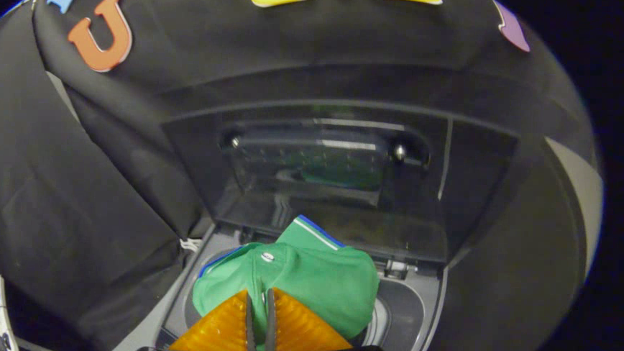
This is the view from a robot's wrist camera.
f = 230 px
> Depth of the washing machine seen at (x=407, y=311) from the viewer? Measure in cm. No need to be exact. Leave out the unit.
24
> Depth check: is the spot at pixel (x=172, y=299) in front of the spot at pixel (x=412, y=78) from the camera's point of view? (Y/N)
Y
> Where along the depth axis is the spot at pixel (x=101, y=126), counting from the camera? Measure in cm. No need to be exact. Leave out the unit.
61
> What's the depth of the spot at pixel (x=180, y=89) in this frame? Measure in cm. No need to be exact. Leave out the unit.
50
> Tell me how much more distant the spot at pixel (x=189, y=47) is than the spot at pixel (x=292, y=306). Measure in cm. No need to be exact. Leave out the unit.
30
